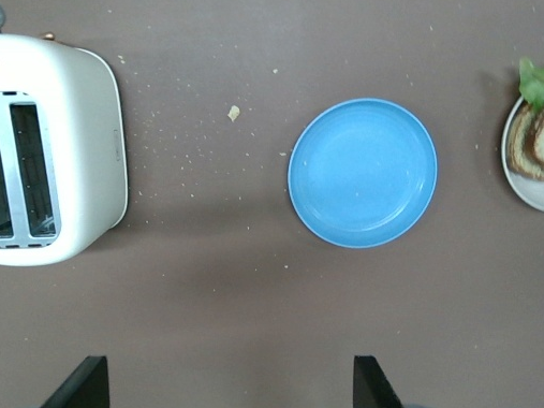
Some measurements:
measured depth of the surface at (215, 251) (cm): 58.4
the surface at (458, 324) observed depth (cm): 63.7
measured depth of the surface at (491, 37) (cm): 54.3
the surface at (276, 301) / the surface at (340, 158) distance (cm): 22.5
